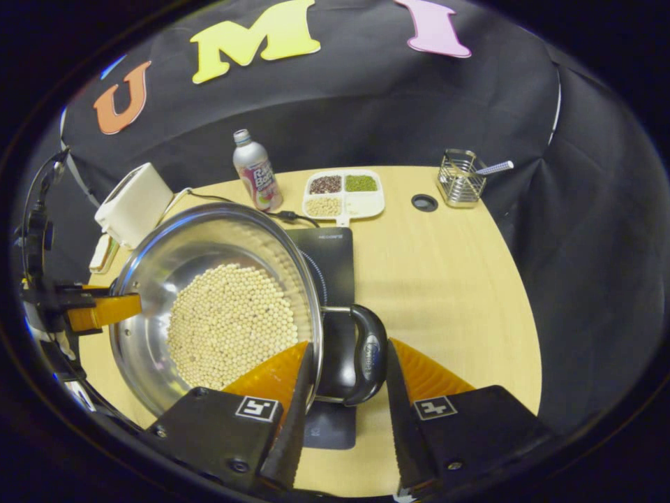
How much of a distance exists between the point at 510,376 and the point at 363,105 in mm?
684

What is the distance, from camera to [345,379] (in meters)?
0.188

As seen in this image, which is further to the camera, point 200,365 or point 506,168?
point 506,168

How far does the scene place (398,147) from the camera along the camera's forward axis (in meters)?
0.551

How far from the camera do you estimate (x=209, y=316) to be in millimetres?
211

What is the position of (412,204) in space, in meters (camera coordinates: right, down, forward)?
(0.146, -0.103, 0.404)

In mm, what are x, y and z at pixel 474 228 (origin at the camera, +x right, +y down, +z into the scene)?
(253, -50, 353)

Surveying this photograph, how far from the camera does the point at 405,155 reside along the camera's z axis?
570 mm

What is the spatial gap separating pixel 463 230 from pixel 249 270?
347 millimetres

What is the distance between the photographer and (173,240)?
0.212 m

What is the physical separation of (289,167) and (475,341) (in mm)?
669

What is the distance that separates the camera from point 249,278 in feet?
0.747

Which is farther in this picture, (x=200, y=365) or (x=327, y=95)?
(x=327, y=95)

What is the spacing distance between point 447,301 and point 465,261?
87mm

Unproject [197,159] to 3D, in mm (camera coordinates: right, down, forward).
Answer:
(-444, -337, 568)

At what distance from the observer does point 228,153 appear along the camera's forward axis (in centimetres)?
56.7

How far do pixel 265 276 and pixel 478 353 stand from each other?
288 mm

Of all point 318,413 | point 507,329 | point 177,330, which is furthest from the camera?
point 507,329

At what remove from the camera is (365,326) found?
14.3cm

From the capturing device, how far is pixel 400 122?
18.89 inches

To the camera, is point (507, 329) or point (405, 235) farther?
point (405, 235)

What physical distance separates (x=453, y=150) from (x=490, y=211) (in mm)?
514

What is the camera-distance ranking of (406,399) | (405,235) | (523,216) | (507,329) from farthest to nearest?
(523,216)
(405,235)
(507,329)
(406,399)
